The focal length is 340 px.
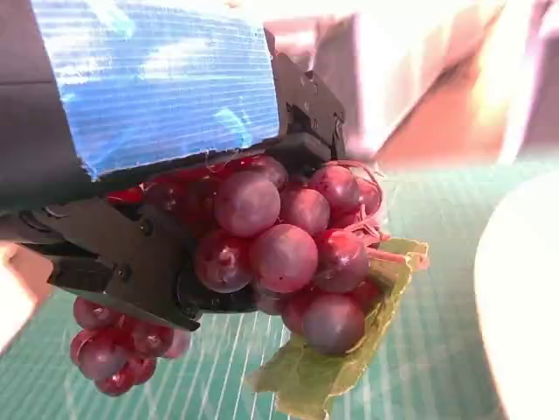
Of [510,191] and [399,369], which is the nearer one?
[399,369]

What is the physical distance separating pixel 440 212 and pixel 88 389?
29.0 cm

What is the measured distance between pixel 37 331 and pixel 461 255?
33.0cm

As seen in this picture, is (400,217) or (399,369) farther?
(400,217)

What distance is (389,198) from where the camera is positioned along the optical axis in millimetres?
321

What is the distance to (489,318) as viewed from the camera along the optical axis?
0.131 meters

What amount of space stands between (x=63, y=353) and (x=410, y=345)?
237 mm

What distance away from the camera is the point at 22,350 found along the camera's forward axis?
0.839 feet

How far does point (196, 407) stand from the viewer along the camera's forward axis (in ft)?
0.624

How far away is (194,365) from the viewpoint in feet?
0.698

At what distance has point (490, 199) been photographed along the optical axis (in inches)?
11.40

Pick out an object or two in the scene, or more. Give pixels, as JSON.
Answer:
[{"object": "grapes", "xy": [279, 254]}]

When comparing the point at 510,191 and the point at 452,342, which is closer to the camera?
the point at 452,342

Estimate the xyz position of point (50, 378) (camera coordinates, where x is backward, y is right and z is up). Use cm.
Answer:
(-22.9, -15.4, -11.2)

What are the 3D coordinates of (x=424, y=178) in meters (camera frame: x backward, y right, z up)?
(-0.334, 0.142, 0.032)

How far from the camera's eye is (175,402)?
0.195m

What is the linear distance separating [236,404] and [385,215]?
0.634 feet

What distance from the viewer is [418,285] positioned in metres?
0.232
